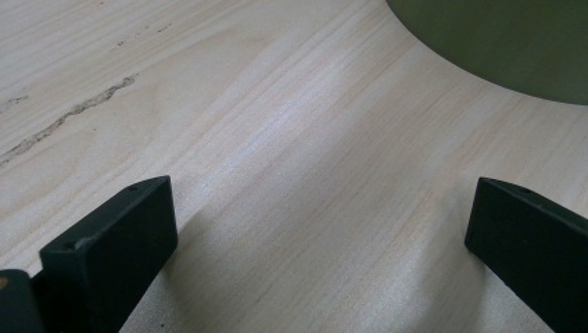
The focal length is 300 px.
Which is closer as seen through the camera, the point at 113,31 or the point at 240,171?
the point at 240,171

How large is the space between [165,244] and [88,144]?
63mm

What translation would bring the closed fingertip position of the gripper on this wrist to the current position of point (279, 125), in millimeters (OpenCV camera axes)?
(-15, -23, 4)

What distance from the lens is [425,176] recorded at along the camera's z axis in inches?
4.25

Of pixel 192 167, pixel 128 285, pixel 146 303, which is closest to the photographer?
pixel 128 285

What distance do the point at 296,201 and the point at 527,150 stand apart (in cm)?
9.0

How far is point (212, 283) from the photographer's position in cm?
9.2

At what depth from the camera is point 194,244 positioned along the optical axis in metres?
0.10

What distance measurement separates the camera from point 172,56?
13.3 centimetres

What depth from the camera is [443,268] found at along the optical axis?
0.308ft

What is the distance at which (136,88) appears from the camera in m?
0.12

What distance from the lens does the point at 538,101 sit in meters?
0.12

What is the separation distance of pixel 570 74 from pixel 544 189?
1.76 inches

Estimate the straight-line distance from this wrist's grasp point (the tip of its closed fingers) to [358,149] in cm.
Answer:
2.0

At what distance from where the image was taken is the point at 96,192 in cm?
10.5

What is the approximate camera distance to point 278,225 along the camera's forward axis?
0.328ft

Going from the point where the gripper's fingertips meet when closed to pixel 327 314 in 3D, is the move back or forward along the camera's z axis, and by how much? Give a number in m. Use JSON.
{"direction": "back", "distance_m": 0.025}

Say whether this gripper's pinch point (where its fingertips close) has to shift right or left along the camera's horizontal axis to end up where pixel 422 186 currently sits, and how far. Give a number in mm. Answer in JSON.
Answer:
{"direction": "right", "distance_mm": 36}

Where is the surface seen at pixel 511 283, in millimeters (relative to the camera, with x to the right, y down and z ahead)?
(53, 29, 73)

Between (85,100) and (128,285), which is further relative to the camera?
(85,100)

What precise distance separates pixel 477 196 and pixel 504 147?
0.04 meters

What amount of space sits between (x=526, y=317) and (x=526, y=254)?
0.03m

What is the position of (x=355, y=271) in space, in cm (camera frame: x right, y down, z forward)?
(1.9, 3.3, 9.4)

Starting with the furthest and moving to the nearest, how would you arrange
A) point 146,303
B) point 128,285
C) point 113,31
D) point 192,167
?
point 113,31
point 192,167
point 146,303
point 128,285

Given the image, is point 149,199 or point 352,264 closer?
point 149,199

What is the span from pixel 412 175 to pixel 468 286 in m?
0.04

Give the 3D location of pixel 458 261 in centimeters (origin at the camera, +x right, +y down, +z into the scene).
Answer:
(5.2, 3.0, 9.5)
